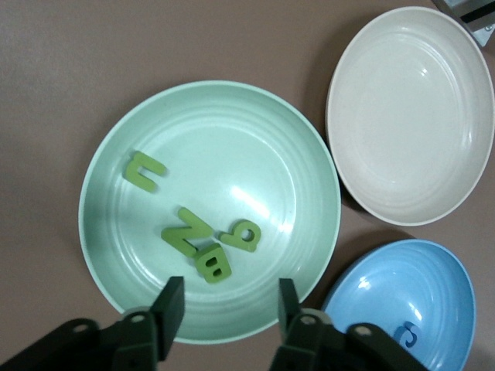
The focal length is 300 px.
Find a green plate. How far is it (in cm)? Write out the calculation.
Position in the image: (309, 154)
Opposite edges: (95, 151), (325, 269)
Size in the image = √((325 − 95)² + (269 − 151)²) = 259 px
Real size ≈ 19.8 cm
Distance = focal length × real size / size in the image = 300 × 19.8 / 259 = 22.9 cm
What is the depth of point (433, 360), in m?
0.345
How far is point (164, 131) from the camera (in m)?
0.221
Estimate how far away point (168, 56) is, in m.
0.228
